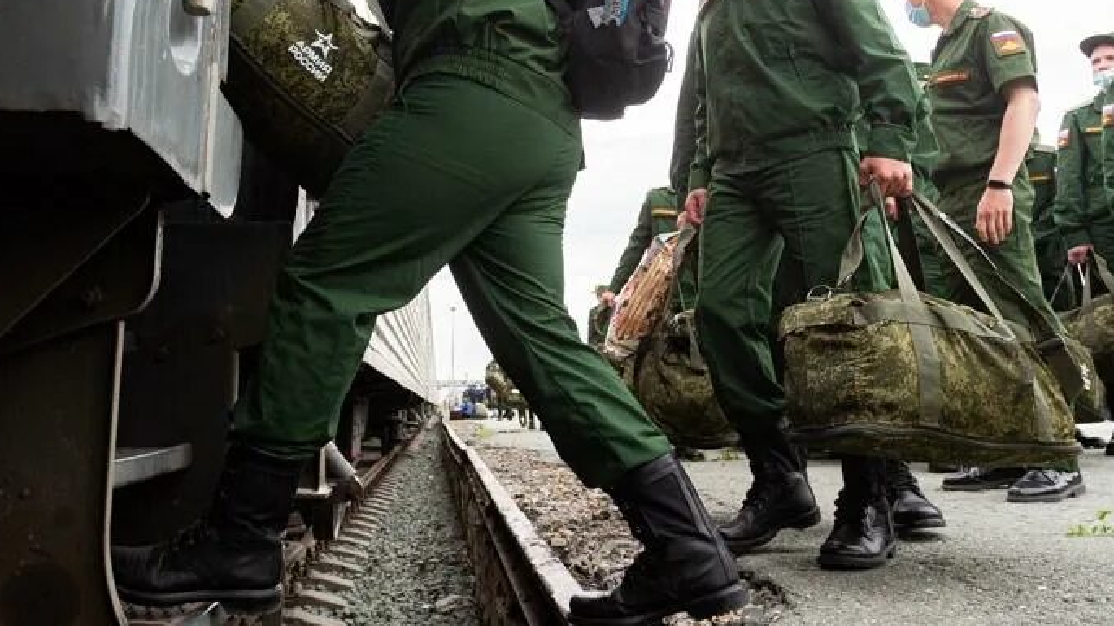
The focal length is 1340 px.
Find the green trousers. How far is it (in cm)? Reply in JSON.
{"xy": [418, 230], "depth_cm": 219.3}
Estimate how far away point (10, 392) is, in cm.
176.8
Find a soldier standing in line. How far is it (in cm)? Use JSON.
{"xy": [431, 187], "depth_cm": 219.1}
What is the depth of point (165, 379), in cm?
232.9
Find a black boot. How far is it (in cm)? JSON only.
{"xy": [220, 543], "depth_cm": 209.2}
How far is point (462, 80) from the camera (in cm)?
225.8
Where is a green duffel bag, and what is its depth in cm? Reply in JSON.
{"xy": [934, 366], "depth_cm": 281.9}
